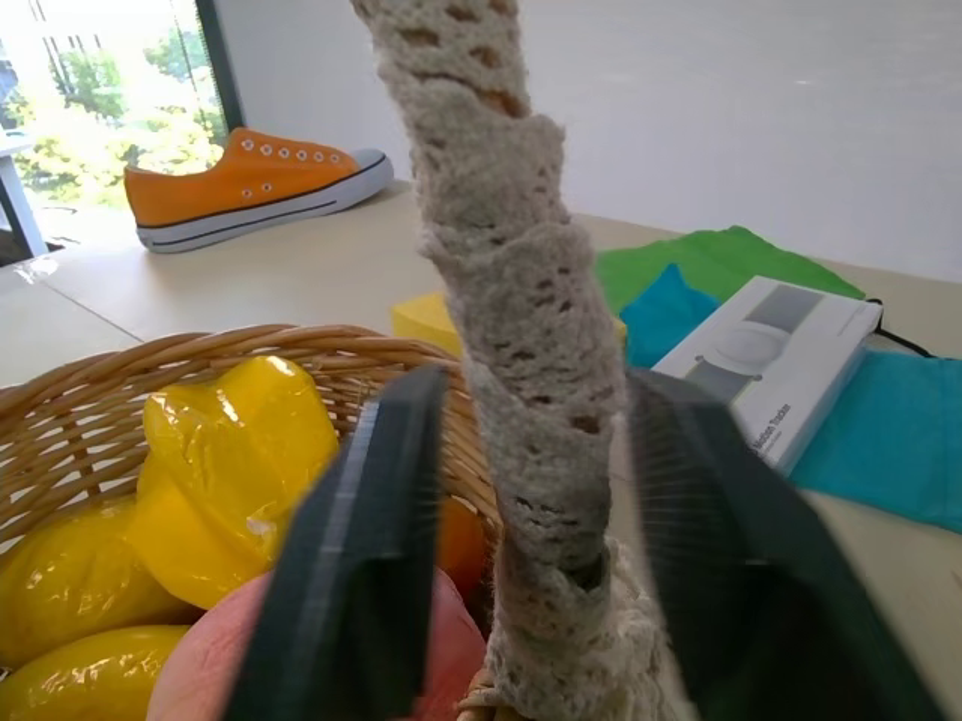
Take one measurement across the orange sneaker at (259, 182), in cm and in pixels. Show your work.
Real size ~ 10.0 cm
Edges: (246, 130), (271, 224)
Size in the image = sqrt((271 - 246)**2 + (224 - 130)**2) = 97 px
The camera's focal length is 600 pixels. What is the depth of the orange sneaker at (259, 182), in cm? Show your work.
Depth = focal length * real size / size in the image = 600 * 10.0 / 97 = 61.9 cm
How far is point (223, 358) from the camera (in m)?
0.214
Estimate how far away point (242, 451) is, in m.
0.170
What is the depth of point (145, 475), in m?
0.185
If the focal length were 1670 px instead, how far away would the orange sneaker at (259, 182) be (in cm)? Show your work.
Depth = focal length * real size / size in the image = 1670 * 10.0 / 97 = 172.2 cm
